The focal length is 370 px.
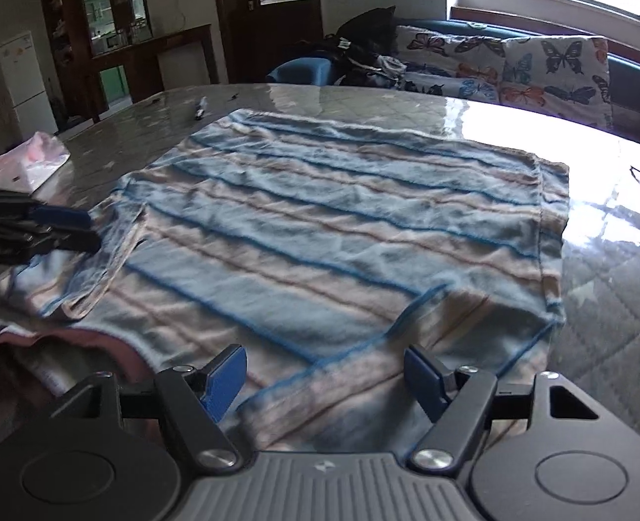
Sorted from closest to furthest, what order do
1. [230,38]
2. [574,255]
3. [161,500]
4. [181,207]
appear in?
1. [161,500]
2. [574,255]
3. [181,207]
4. [230,38]

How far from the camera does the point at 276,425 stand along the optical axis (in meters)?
0.146

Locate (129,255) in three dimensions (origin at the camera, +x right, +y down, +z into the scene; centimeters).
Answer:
(-14.8, -0.4, 25.8)

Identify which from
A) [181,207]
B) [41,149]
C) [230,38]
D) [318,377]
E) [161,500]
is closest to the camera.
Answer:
[161,500]

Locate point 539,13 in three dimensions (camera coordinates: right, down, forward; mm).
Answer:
(1469, -1668, 1710)

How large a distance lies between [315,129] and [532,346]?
1.146 feet

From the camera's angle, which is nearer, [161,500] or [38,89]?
[161,500]

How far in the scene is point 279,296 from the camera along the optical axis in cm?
21.0

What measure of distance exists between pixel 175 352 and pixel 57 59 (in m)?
5.643

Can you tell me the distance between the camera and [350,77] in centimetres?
150.4

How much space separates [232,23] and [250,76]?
0.485 metres

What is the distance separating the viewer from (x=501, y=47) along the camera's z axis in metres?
1.417

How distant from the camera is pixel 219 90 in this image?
68.1 centimetres

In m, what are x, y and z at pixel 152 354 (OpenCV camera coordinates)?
(-0.092, 0.051, 0.183)

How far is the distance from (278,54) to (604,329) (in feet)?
9.251

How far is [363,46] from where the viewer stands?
5.422 feet

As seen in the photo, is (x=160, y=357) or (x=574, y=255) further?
(x=574, y=255)

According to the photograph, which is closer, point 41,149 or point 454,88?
point 41,149

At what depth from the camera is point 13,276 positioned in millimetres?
221

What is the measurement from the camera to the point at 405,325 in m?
0.174

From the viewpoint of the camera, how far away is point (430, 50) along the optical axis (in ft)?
5.238

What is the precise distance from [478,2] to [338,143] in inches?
97.43

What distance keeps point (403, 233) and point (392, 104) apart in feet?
1.067
